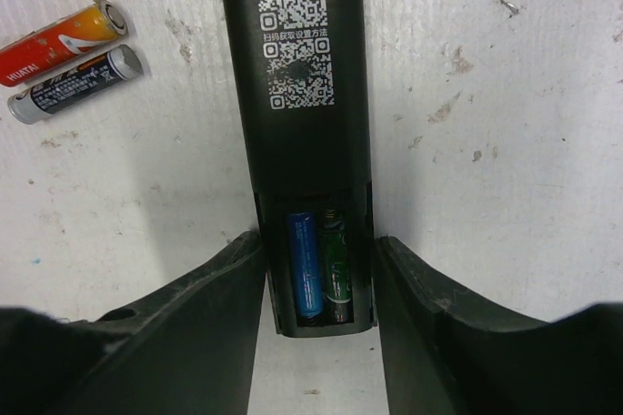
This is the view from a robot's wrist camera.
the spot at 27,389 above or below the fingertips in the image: below
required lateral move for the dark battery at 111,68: left
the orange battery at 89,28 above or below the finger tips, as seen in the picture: above
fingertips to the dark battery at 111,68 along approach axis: 24 mm
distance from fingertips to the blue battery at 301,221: 21 mm
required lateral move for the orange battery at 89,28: left
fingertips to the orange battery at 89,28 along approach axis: 29 mm
